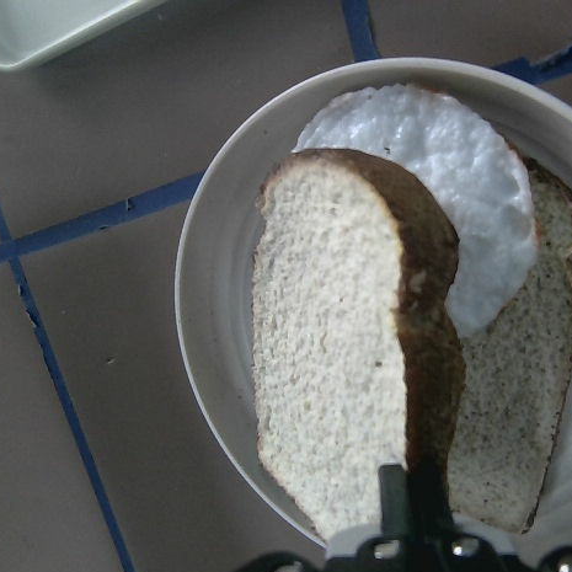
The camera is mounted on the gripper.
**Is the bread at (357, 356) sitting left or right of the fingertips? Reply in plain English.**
Relative to my fingers, the bread at (357, 356) is on my left.

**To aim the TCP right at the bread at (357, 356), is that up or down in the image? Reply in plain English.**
Pointing the TCP at the bread at (357, 356) means moving it in the image up.

